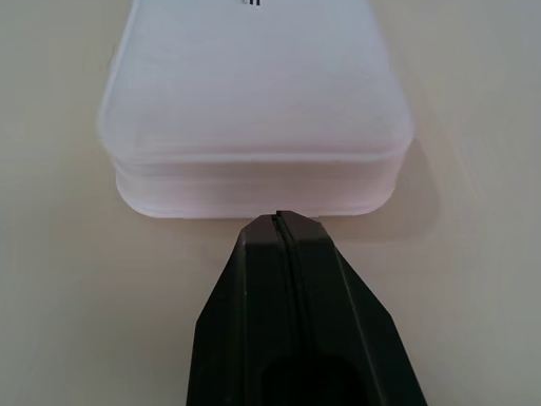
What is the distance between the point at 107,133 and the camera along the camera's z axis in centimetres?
9.2

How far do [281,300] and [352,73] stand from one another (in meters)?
0.07

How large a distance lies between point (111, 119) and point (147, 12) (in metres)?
0.04

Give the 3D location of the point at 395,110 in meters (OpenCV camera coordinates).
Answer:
(0.030, -0.023, 0.102)

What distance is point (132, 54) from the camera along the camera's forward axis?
4.23 inches

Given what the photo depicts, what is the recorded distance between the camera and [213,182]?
0.319ft

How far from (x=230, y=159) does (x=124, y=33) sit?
5.6 cm

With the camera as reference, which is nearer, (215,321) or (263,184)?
(215,321)

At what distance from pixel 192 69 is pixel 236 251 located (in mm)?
54

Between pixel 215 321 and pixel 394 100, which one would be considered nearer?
pixel 215 321

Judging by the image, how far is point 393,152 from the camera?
3.82 inches

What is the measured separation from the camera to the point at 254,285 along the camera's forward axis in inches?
2.51

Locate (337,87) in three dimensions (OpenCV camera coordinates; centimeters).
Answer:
(1.7, -2.9, 10.4)

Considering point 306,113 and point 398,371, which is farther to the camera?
point 306,113

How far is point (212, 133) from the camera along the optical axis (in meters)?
0.09

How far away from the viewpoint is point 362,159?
96 millimetres

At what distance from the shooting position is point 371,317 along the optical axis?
64 mm

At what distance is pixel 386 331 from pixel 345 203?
47 millimetres

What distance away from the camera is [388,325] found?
64mm

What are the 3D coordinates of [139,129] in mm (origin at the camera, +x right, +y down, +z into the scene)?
(-30, -17, 92)

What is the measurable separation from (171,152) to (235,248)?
0.098 ft
